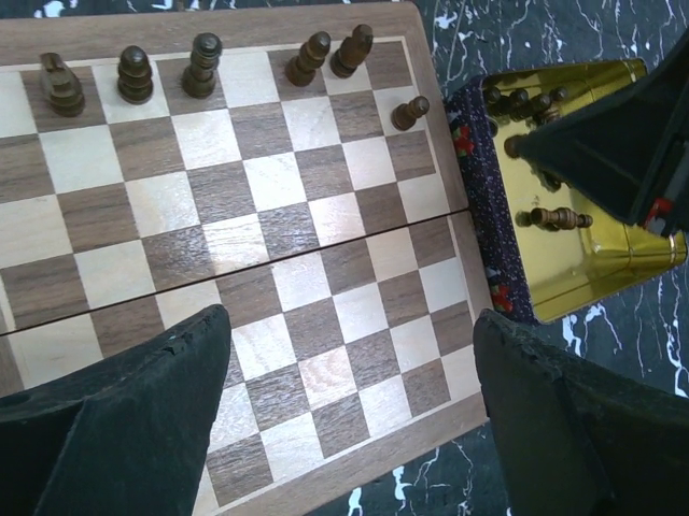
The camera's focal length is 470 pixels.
> How far is pixel (604, 123) away from pixel (324, 122), in mm?
Roughly 150 mm
> Let me know the depth of pixel (231, 363). Give it in mm.
Roughly 251 mm
> the depth at pixel (520, 126), in mm?
Roughly 366 mm
